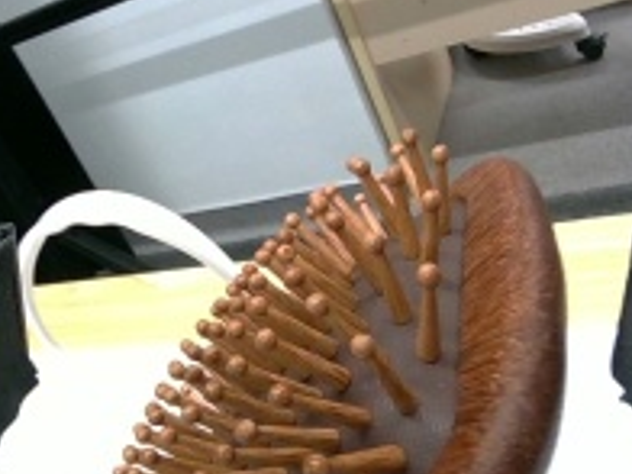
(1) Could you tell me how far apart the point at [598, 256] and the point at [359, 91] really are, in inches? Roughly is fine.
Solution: 43 in
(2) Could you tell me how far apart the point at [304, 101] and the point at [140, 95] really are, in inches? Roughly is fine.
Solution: 15 in
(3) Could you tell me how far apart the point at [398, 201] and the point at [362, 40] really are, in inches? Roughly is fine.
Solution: 52 in
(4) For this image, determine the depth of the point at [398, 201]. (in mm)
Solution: 93 mm
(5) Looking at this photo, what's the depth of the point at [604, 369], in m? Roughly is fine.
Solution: 0.27 m
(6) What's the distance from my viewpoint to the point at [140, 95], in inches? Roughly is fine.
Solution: 61 in
